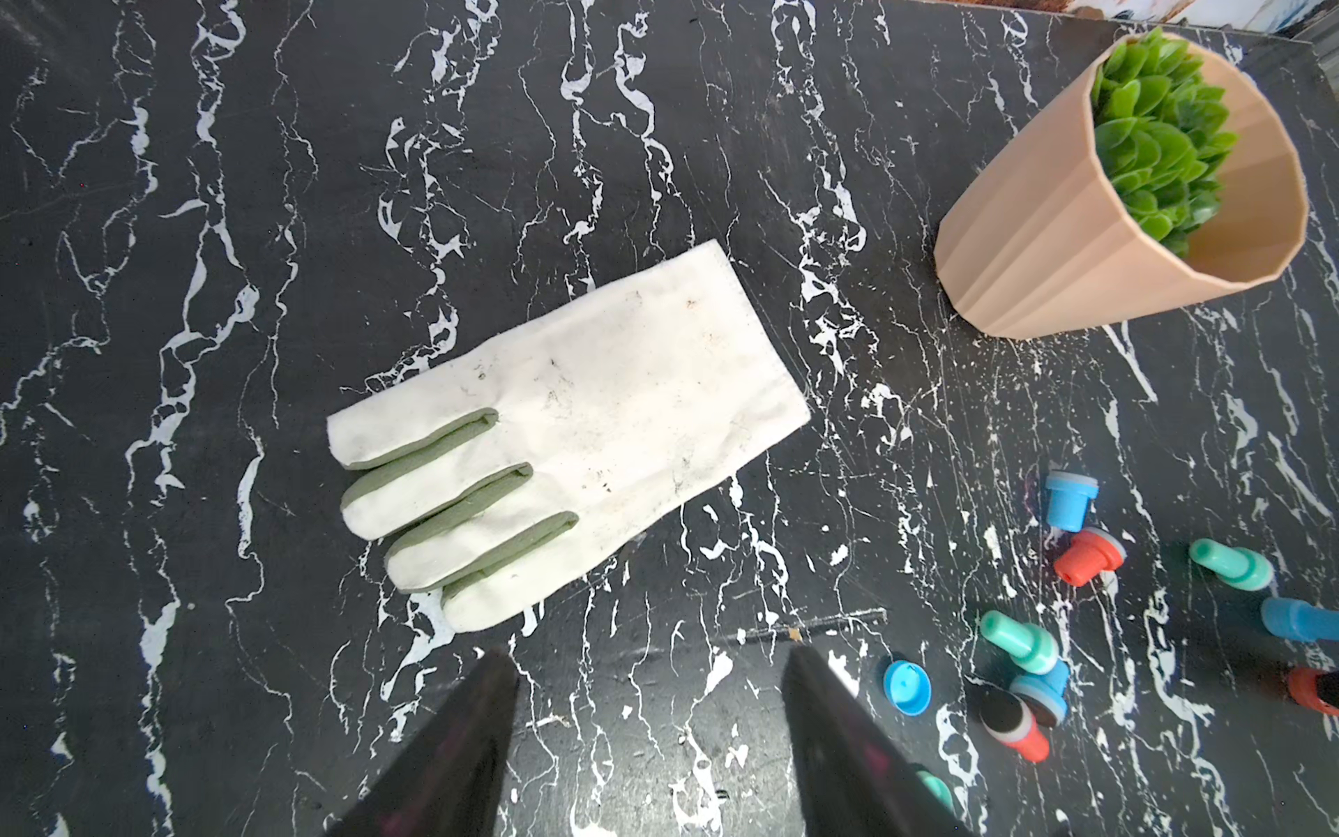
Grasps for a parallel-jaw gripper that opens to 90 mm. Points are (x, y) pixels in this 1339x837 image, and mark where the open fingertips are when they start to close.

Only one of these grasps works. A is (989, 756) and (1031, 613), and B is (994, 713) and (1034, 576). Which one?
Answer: A

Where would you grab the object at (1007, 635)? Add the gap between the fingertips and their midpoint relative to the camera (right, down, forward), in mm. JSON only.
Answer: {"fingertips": [[997, 767], [1017, 603]], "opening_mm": 90, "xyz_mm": [218, 158, 288]}

